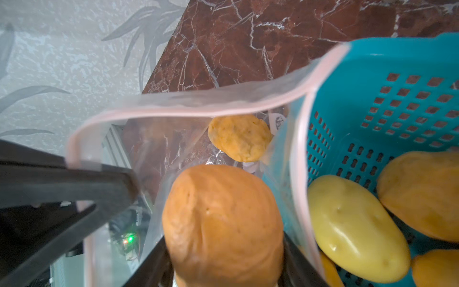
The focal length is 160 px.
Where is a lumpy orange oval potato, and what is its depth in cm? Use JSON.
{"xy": [222, 220], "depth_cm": 6.7}
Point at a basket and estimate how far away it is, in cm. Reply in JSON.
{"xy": [386, 107], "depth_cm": 14.1}
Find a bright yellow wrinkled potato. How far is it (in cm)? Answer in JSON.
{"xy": [359, 237], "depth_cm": 13.6}
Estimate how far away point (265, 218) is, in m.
0.072
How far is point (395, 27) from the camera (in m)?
0.191
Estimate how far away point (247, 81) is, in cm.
28.8
